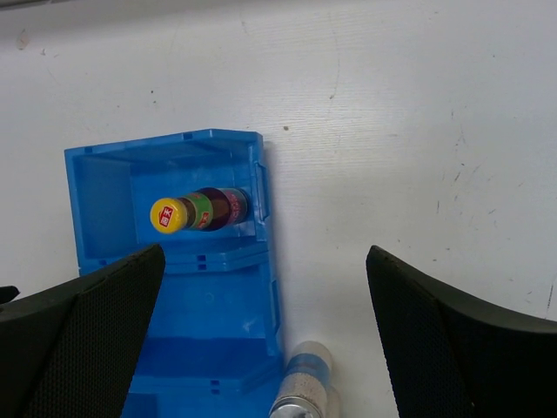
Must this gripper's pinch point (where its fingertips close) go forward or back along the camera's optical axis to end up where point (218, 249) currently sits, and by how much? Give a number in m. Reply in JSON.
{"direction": "forward", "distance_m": 0.270}

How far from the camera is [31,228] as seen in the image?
58.0 cm

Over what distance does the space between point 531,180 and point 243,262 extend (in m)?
0.370

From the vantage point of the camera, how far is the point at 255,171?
0.433 meters

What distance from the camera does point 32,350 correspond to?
0.235ft

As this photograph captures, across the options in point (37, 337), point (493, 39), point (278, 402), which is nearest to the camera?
point (37, 337)

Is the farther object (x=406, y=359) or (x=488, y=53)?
(x=488, y=53)

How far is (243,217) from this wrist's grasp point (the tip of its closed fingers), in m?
0.315

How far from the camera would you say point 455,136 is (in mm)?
432

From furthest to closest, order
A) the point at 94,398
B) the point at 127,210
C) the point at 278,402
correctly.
the point at 127,210, the point at 278,402, the point at 94,398

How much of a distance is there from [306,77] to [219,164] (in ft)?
0.562

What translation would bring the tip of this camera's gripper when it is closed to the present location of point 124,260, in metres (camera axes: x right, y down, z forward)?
(-0.049, 0.000, -0.028)

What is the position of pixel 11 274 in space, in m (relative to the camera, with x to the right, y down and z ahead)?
(-0.471, 0.107, 0.594)

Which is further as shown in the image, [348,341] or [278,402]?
[348,341]

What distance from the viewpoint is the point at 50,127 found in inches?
21.90

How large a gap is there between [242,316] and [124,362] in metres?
0.408

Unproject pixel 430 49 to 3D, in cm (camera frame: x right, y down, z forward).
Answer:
(19.3, -21.0, 43.0)

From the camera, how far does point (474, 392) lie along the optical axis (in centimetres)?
6.8

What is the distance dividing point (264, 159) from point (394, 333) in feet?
1.179

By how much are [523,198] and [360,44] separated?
0.935ft

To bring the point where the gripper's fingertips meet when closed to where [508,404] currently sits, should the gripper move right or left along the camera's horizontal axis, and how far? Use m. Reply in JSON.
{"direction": "right", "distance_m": 0.048}

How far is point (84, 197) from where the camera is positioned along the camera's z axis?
1.433 ft

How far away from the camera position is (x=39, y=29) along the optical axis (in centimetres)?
54.7

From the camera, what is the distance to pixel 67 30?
0.536 m

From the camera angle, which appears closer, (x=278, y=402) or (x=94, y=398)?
(x=94, y=398)

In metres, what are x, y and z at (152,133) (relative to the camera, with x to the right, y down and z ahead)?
(-0.192, -0.123, 0.518)

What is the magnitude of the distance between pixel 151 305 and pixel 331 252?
14.25 inches
